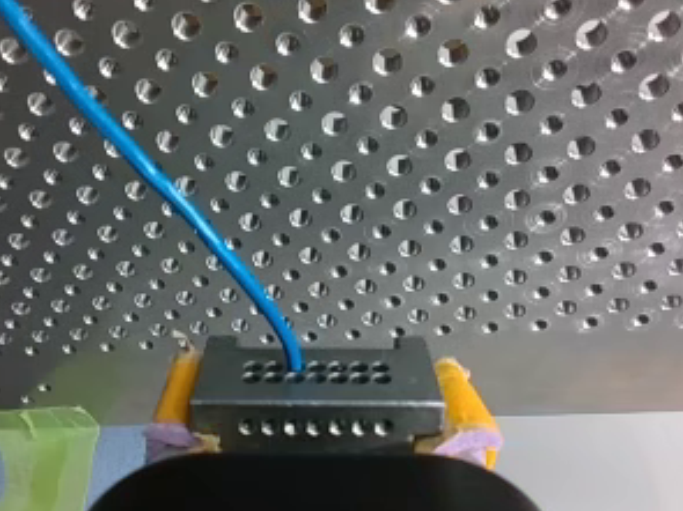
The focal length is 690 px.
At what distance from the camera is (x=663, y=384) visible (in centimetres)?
32.5

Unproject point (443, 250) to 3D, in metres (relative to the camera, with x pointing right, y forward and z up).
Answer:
(0.040, 0.276, 0.002)

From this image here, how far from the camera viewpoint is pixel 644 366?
1.040ft

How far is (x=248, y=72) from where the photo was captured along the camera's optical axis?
0.746 ft

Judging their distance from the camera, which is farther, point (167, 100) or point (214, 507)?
point (167, 100)

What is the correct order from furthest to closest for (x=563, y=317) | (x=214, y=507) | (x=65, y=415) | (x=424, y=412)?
(x=65, y=415) > (x=563, y=317) > (x=424, y=412) > (x=214, y=507)

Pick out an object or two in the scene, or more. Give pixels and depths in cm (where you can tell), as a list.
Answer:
- perforated table (531,153): 24.4 cm
- connector (313,415): 11.1 cm
- blue cable (151,176)

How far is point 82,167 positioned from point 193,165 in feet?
0.141

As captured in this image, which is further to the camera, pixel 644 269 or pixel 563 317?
pixel 563 317

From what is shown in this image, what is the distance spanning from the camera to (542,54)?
8.60 inches

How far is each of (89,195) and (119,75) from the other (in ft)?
0.196

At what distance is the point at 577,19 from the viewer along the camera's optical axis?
21.0 cm

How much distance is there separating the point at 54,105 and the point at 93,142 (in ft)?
0.058

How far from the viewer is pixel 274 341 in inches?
12.69

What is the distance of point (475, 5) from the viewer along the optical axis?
0.209 meters

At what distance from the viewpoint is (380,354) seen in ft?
0.408

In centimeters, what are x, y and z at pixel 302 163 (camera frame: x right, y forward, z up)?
(-1.4, 25.1, 3.3)

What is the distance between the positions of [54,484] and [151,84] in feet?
0.849
